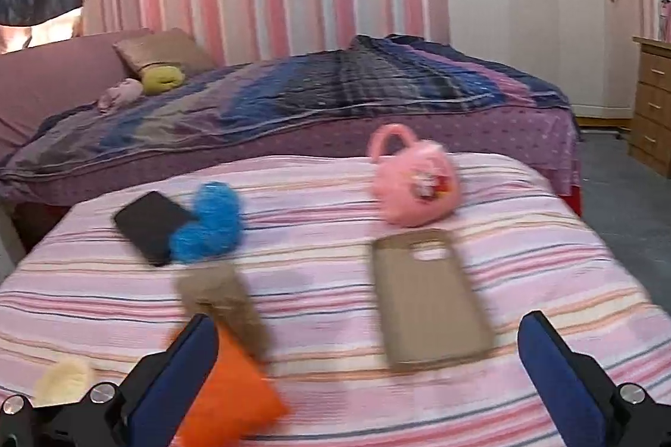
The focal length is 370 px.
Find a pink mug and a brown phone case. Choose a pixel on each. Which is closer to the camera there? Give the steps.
Pink mug: pixel (417, 181), depth ≈ 33.4 cm
Brown phone case: pixel (433, 320), depth ≈ 24.8 cm
Compare the depths: 24.8 < 33.4
Answer: brown phone case
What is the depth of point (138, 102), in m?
1.429
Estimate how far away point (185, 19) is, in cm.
238.6
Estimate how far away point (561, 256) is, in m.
0.286
